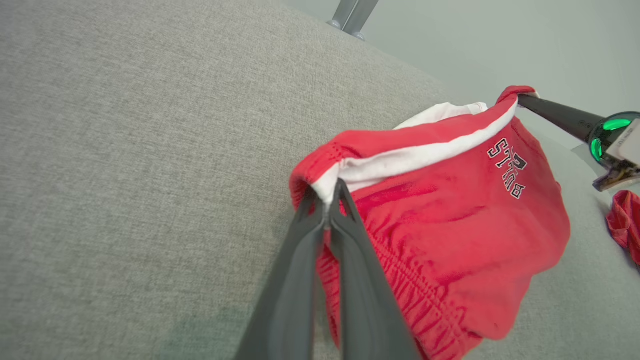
The camera sees the garment at (449,199) at a depth of 19.5 cm.
From where the picture was taken, the spot at pixel (225,164) is about 14.1 cm away.
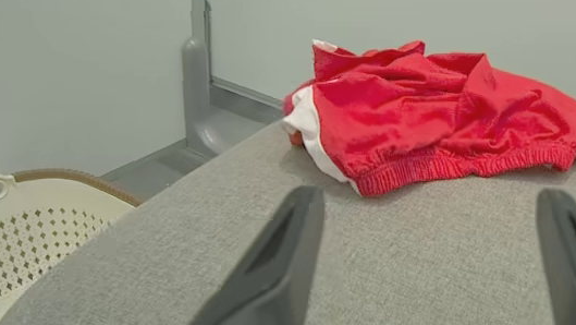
The camera sees the garment at (445,119) at a depth of 37.9 cm.
From where the picture was taken, the spot at pixel (223,39) is about 115.8 cm away.
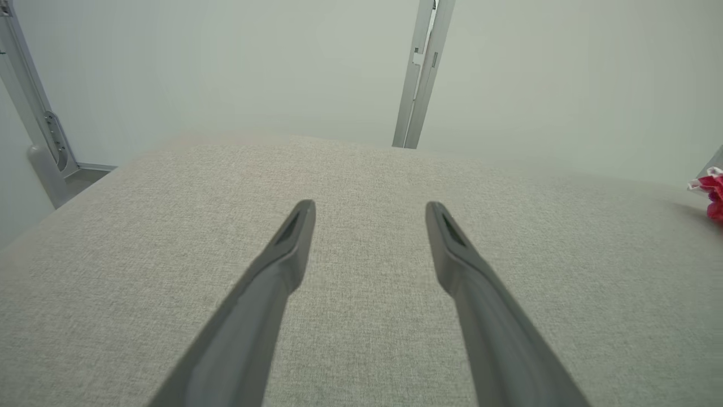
The camera sees the spot at pixel (191,271) at a depth of 21.2 cm.
From where the picture was taken, the spot at pixel (406,61) is about 67.7 cm away.
